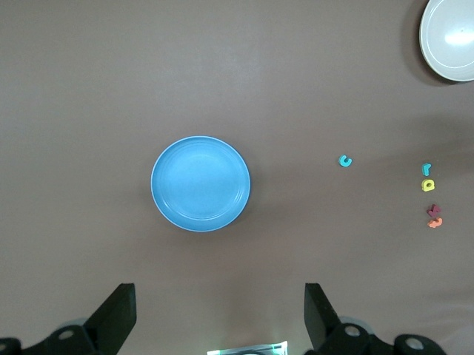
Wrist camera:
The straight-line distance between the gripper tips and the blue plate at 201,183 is 44.2 cm.
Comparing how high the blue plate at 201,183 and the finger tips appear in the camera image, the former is higher.
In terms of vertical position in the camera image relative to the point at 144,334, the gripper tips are further up.
